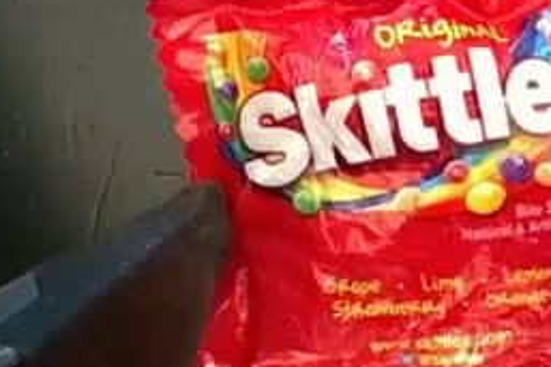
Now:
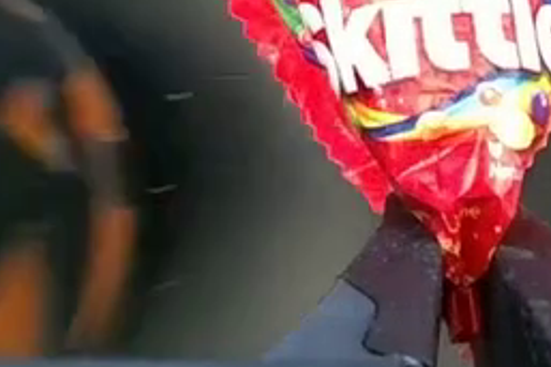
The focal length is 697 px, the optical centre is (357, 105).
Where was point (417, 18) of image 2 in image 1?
moved
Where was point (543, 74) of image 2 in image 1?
moved
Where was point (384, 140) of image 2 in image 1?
moved
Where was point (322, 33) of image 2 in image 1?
moved
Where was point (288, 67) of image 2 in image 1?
moved
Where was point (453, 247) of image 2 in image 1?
on the gripper
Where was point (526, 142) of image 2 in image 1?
moved
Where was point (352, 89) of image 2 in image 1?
moved
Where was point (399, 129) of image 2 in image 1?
moved
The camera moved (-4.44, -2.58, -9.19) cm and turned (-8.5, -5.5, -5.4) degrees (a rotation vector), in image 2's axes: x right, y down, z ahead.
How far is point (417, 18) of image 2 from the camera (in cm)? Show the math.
Same point in image 1: it moved, so can't triangulate
Depth ≈ 9.1 cm
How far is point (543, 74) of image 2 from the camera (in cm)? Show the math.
Same point in image 1: it moved, so can't triangulate
Depth ≈ 9.0 cm
